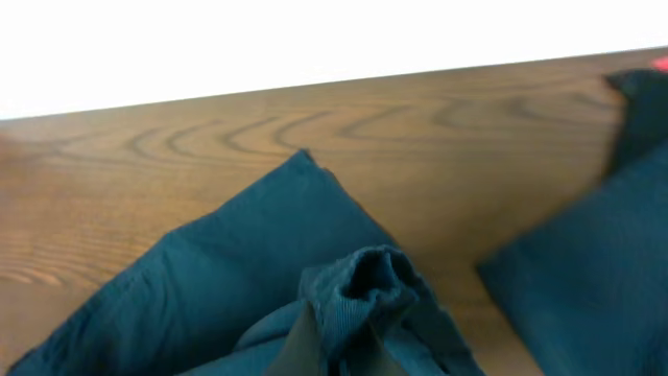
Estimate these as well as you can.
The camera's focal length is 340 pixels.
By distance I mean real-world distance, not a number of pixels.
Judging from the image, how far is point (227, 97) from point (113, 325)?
Approximately 38.5 cm.
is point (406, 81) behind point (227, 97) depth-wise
Nope.
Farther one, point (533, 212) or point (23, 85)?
Point (23, 85).
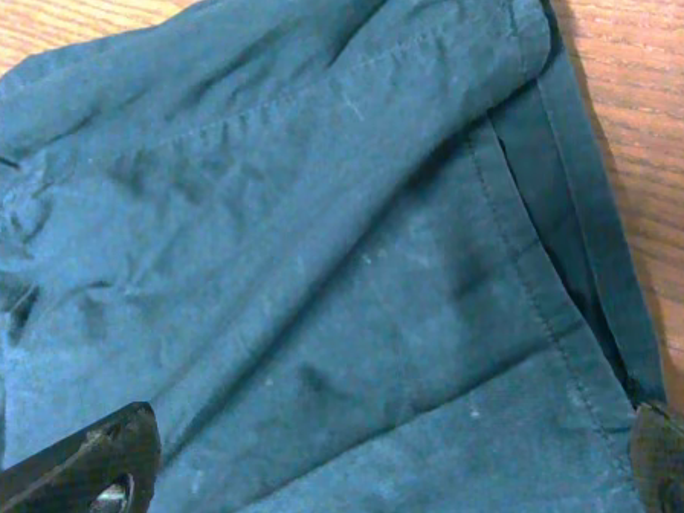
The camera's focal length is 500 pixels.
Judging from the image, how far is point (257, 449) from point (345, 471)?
Approximately 4.0 cm.
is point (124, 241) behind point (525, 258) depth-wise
Yep.
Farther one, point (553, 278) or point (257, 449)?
Point (257, 449).
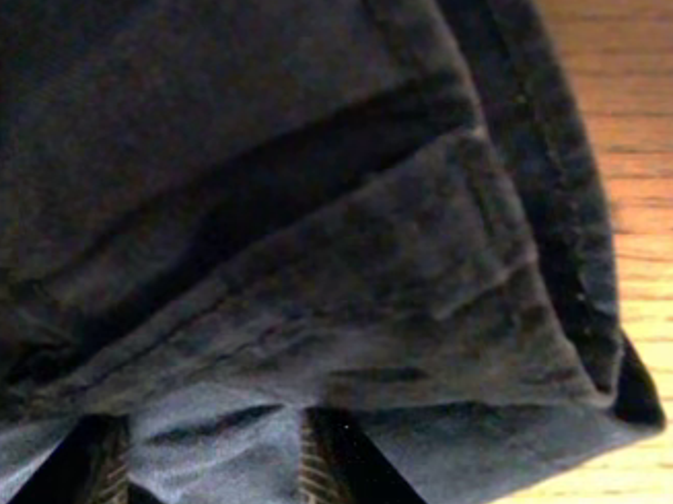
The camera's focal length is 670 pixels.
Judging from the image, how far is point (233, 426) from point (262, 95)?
Approximately 5.1 cm.
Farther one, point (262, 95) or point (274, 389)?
Point (274, 389).
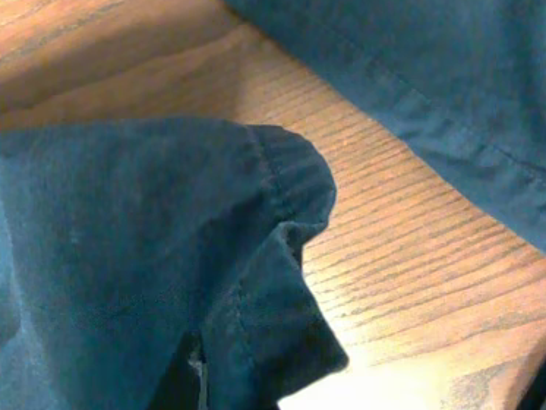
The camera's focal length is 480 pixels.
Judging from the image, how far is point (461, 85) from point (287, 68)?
Approximately 7.6 cm.
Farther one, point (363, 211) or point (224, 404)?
Point (363, 211).
